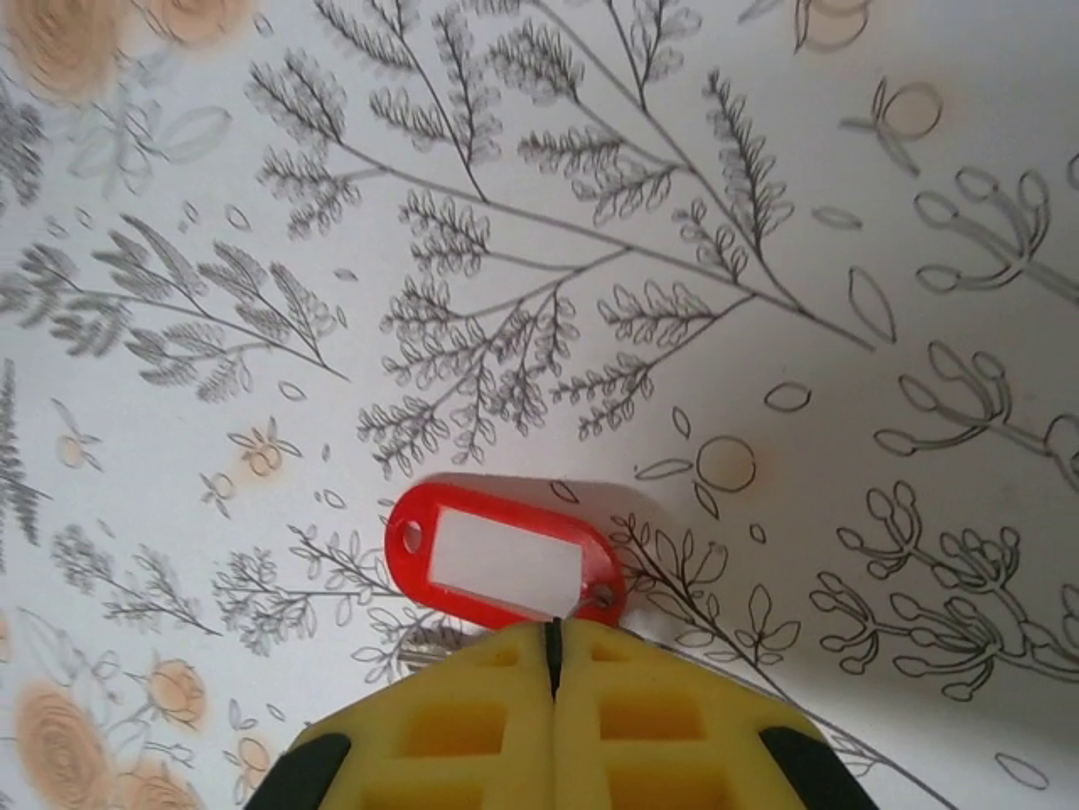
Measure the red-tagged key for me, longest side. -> 4.6 cm
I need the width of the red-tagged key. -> 2.3 cm
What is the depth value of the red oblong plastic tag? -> 12.1 cm
